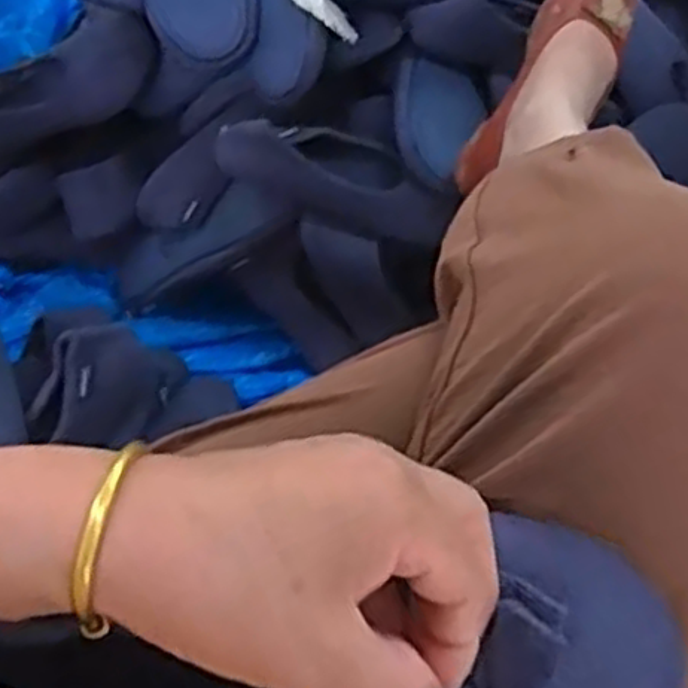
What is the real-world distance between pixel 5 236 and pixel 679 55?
0.746m

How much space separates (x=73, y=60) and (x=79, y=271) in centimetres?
23.6

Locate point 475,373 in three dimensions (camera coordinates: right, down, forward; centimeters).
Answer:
(5.6, 1.1, 40.1)

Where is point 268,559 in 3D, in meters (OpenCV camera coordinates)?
(-0.020, 0.056, 0.257)

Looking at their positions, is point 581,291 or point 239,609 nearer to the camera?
point 239,609

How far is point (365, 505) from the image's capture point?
26.8 centimetres

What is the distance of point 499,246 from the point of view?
17.40 inches

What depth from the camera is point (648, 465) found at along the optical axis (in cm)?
34.6

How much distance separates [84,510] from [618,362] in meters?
0.199

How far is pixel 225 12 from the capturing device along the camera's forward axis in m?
0.838

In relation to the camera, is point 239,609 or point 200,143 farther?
point 200,143

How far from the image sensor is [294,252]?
95.4cm

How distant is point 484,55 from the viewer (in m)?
0.909

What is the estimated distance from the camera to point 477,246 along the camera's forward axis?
45.9 centimetres

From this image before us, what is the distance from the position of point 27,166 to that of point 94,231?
10.6 centimetres

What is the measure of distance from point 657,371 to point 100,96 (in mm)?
748

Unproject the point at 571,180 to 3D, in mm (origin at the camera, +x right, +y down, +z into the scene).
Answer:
(107, -78, 432)

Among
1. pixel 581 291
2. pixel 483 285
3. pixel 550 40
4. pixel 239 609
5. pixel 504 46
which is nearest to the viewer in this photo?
pixel 239 609

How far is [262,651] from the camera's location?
0.265 metres

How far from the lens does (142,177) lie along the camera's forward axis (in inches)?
37.85

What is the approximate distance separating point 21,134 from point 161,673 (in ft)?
2.589

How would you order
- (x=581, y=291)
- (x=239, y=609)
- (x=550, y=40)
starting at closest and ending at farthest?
(x=239, y=609) < (x=581, y=291) < (x=550, y=40)
